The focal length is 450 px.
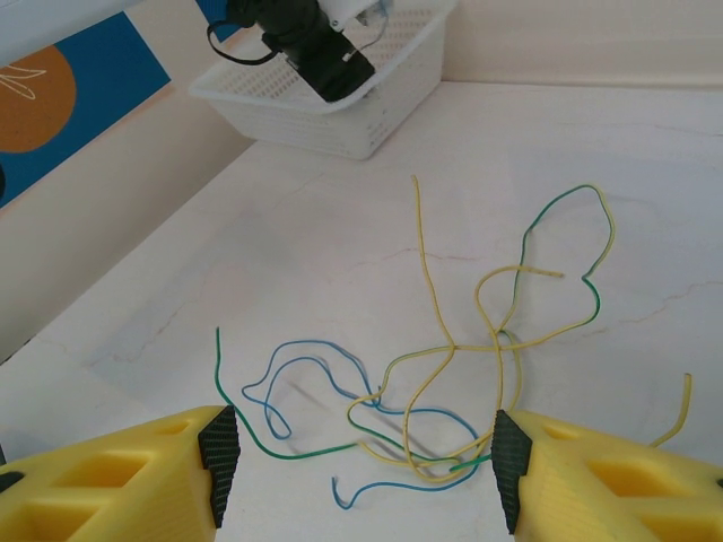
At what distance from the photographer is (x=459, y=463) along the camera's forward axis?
0.29 metres

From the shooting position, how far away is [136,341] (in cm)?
50.4

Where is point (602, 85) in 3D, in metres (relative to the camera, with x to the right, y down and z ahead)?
(0.285, -0.217, 0.514)

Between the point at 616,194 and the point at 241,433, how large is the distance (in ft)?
1.28

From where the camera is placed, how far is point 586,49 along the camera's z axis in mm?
511

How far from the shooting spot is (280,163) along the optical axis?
2.142 ft

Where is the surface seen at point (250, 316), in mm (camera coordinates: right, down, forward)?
(-114, 48, 463)

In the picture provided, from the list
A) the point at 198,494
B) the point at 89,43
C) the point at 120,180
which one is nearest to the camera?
the point at 198,494

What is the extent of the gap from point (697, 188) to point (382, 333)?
0.959ft

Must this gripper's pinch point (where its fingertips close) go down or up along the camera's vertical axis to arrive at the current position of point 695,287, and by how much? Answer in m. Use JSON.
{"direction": "up", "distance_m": 0.022}

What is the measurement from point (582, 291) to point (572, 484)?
0.32 metres

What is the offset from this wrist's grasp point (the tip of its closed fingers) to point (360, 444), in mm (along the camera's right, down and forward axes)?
(0, 95, 234)

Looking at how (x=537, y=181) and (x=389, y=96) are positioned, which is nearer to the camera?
(x=537, y=181)

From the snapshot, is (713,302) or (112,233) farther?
(112,233)

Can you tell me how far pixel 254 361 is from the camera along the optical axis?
0.42m

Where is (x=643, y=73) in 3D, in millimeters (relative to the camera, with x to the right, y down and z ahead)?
(318, -221, 491)

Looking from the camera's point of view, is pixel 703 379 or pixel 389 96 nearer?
pixel 703 379

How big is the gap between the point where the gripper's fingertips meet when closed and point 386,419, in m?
0.25

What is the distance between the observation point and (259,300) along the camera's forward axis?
47.4 cm

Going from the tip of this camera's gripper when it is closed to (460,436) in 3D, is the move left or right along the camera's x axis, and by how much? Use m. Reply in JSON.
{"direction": "right", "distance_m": 0.069}

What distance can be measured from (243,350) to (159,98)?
471 mm

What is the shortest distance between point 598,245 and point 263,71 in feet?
1.80

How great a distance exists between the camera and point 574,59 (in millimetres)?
528

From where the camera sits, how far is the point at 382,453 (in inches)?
12.54

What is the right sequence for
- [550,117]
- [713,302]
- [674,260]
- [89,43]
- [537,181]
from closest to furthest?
[713,302] < [674,260] < [537,181] < [550,117] < [89,43]

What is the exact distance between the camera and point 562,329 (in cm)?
33.1

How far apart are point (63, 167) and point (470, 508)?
0.67m
